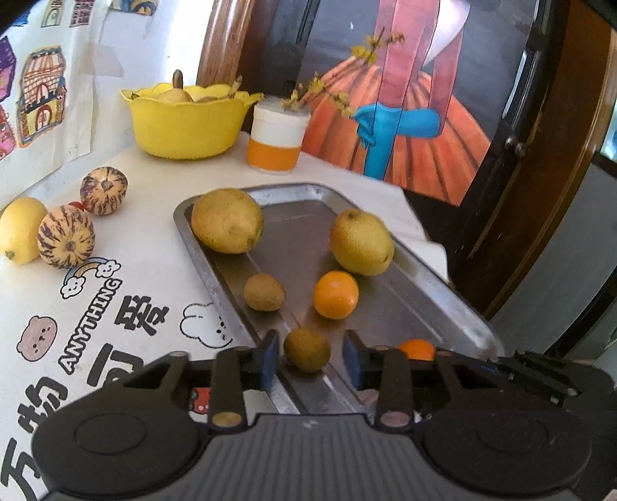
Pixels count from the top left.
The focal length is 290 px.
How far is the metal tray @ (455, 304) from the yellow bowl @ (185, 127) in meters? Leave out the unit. 0.373
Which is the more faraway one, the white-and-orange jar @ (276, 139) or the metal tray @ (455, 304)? white-and-orange jar
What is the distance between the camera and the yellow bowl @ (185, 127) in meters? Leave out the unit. 0.311
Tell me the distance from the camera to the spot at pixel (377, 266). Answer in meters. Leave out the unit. 0.237
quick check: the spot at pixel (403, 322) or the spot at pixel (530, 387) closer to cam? spot at pixel (530, 387)
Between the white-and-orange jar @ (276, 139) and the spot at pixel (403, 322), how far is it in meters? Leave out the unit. 0.290
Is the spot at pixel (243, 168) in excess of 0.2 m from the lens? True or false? True
